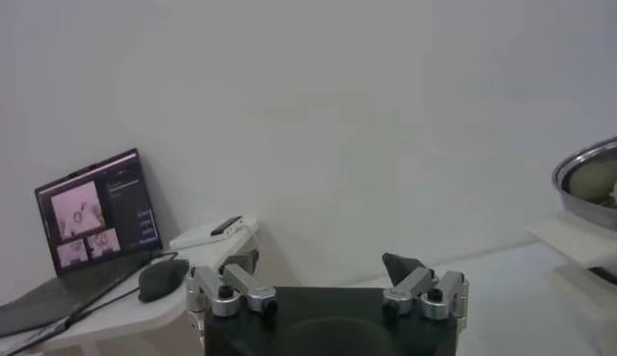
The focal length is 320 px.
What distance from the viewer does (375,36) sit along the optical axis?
0.608m

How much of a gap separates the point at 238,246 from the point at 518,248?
547 mm

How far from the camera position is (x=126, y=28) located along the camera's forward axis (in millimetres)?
719

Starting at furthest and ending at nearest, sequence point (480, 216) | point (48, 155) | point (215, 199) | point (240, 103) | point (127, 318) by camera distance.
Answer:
1. point (48, 155)
2. point (215, 199)
3. point (240, 103)
4. point (480, 216)
5. point (127, 318)

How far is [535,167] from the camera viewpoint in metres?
0.593

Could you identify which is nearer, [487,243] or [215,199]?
[487,243]

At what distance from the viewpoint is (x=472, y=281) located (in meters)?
0.572

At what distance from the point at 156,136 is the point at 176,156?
0.217 ft

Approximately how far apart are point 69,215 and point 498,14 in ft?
3.575

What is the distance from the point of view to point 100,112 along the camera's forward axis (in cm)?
78.0

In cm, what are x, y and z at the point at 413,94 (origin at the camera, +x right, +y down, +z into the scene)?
(20.4, -16.2, 61.4)

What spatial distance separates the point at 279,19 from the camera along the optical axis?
2.102ft

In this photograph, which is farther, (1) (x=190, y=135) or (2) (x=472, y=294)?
(1) (x=190, y=135)

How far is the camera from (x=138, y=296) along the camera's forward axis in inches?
19.59

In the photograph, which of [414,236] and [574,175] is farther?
[414,236]

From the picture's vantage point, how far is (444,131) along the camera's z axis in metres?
0.615

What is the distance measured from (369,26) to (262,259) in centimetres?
55.8

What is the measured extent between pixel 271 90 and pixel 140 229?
475mm

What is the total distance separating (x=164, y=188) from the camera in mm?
784

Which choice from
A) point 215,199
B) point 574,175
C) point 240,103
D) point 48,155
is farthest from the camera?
point 48,155

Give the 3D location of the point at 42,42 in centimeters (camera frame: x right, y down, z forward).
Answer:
(-65.1, -33.2, 77.4)

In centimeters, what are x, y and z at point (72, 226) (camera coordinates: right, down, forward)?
(-63.2, 13.1, 84.4)

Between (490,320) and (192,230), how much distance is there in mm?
634
